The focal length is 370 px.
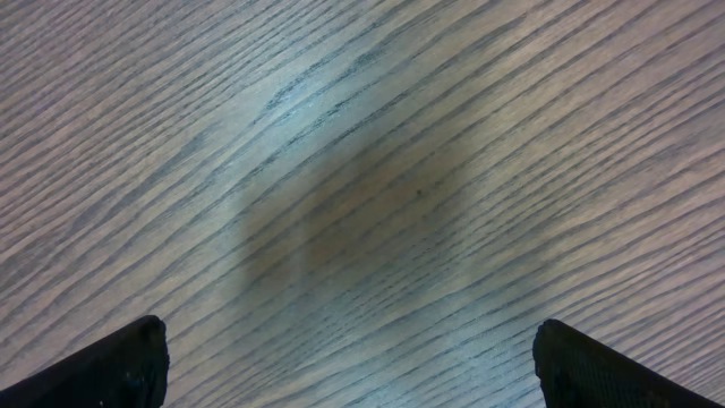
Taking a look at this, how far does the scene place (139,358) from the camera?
8.2cm

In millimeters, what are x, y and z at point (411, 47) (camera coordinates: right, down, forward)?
(23, -67, 157)

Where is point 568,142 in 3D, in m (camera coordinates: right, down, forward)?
(0.094, -0.027, 0.165)

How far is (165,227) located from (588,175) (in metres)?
0.196

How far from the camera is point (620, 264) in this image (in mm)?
175

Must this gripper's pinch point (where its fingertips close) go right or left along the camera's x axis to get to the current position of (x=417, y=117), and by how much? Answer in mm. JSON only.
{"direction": "right", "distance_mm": 26}

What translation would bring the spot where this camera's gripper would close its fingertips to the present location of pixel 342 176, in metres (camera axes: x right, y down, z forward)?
(-0.007, -0.047, 0.071)

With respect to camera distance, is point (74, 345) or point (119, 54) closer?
point (119, 54)

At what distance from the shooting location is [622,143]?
165 mm

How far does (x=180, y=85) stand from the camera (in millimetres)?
159

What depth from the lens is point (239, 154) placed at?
16.4cm

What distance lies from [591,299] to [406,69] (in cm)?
14.1

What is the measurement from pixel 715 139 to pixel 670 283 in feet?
0.228

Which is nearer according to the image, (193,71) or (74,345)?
(193,71)

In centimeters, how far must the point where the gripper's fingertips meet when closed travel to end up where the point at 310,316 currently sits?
8.8

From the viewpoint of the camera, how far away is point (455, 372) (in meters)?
0.183

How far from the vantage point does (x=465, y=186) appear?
0.167m

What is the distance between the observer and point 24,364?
17.9 cm

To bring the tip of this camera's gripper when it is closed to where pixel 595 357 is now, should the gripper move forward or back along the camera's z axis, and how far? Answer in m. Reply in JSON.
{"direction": "back", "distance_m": 0.022}

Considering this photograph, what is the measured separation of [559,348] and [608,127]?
0.404ft

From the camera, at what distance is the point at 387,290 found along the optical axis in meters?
0.175

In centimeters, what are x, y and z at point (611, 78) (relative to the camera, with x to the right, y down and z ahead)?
(11.1, -5.4, 16.0)

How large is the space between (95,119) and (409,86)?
139 mm
